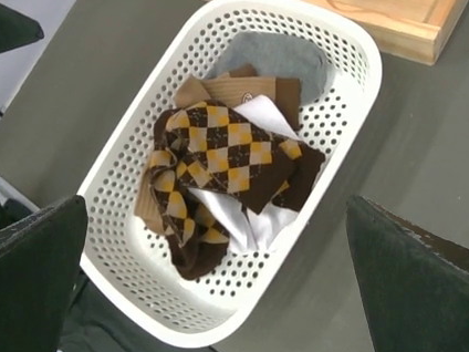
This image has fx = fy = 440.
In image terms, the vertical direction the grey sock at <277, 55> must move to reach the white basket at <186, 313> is down.
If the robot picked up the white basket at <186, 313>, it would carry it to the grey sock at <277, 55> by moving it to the right in the frame.
